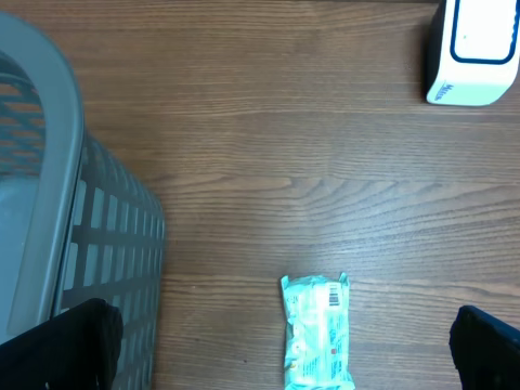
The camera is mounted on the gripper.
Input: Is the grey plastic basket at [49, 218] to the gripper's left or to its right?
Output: left
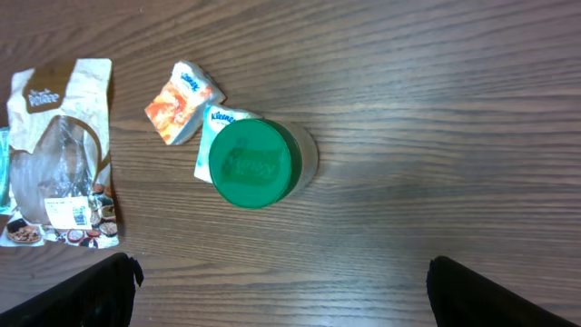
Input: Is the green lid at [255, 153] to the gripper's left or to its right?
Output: left
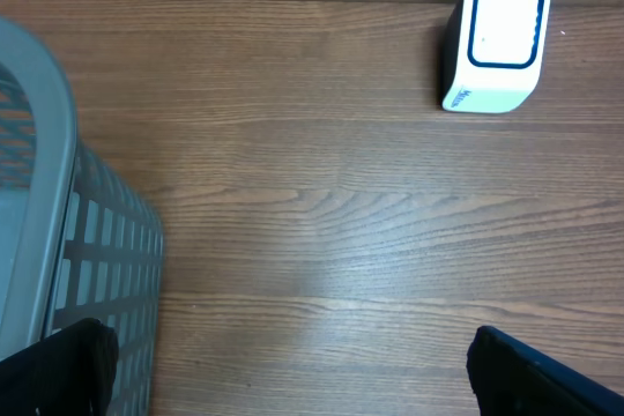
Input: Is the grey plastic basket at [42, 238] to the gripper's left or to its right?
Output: left
